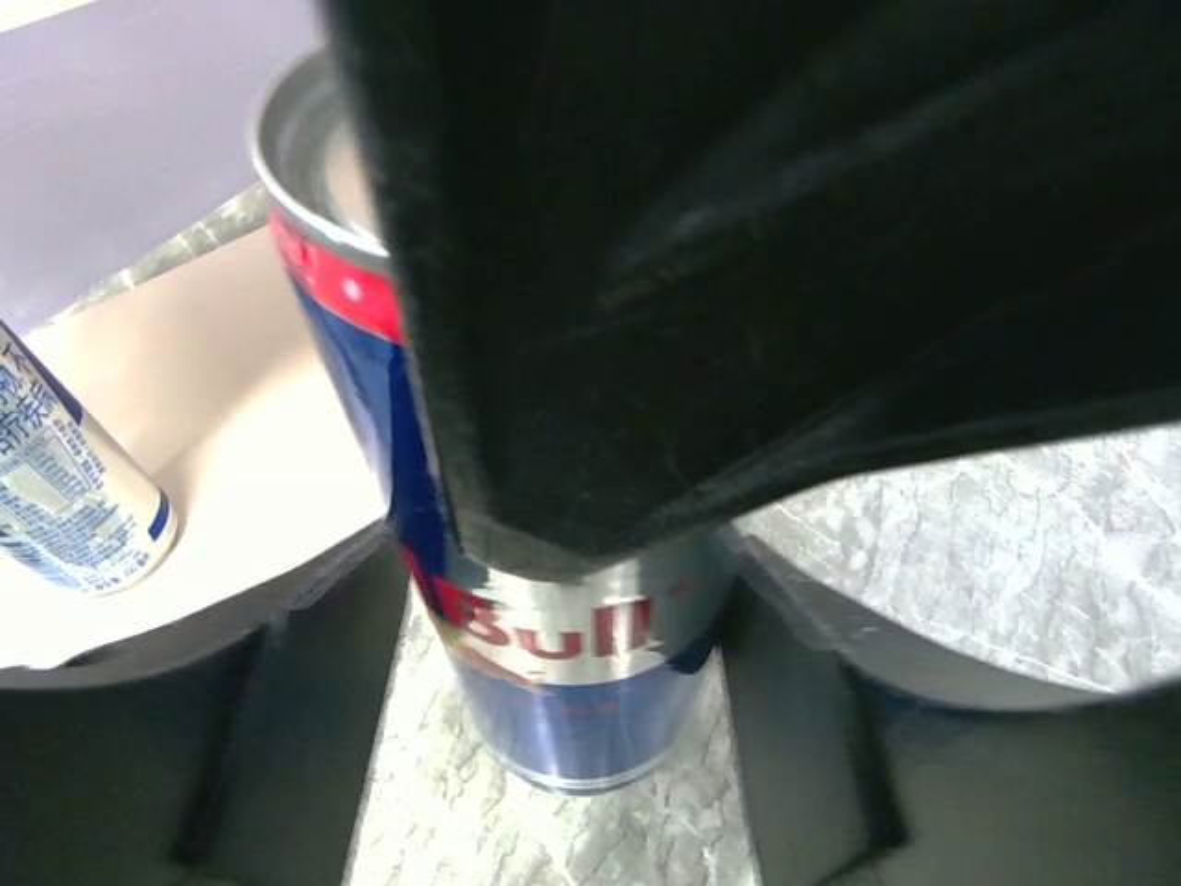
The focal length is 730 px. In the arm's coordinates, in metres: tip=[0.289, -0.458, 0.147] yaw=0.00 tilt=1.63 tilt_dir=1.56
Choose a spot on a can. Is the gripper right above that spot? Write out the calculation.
Can: pixel (87, 521)
Where the gripper would land: (624, 756)
Gap right in the image ~ -0.188 m
Gap up in the image ~ 0.067 m
Image right, in the arm's axes = (cos(yaw), sin(yaw)) = (cos(0.00), sin(0.00)) = (1.000, 0.000)
Image up, in the arm's axes = (-sin(yaw), cos(yaw)) = (0.000, 1.000)
Move = gap right * image right + gap up * image up = -0.188 * (1.000, 0.000) + 0.067 * (0.000, 1.000) = (-0.188, 0.067) m
Target = tip + move = (0.289, -0.458) + (-0.188, 0.067) = (0.101, -0.391) m
Length of the move = sqrt((-0.188)**2 + 0.067**2) = 0.200 m
Lined up (within 0.02 m)? 0.200 >= 0.02, so no
